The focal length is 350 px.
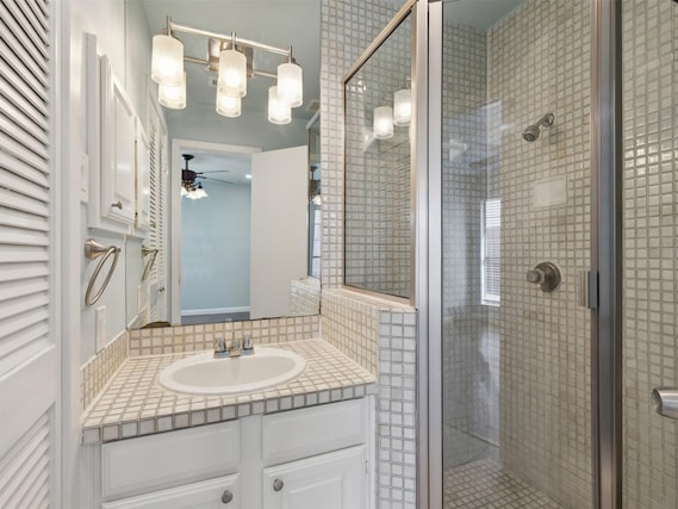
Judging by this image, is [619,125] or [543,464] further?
[543,464]

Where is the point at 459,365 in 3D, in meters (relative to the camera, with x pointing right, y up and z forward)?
(0.45, -0.42, 1.32)

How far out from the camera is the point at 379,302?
1.32 m

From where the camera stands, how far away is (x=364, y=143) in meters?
1.63

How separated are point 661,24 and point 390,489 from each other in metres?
1.71

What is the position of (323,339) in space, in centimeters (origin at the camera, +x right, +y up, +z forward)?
(-7, -39, 164)

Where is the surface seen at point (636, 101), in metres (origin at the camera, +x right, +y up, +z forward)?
(0.97, 0.49, 1.13)

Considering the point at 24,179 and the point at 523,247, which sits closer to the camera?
the point at 24,179

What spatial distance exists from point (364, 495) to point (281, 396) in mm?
470

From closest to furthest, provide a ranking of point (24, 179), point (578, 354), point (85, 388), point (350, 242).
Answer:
point (24, 179) < point (85, 388) < point (578, 354) < point (350, 242)

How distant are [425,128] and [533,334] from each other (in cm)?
99

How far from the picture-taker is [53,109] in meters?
0.75

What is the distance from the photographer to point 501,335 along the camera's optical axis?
149 centimetres

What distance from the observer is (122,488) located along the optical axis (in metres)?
0.90

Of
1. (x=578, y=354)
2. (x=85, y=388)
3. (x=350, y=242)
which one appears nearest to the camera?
(x=85, y=388)

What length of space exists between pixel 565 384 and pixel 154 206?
5.90 ft

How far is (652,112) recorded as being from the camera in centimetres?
112

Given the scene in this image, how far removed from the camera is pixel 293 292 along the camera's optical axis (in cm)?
165

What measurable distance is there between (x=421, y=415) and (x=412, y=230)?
0.62 metres

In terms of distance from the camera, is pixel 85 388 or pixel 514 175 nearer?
pixel 85 388

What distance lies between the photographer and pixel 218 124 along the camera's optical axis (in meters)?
1.52

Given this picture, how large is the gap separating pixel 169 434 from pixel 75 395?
251mm

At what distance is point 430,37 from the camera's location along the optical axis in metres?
1.20
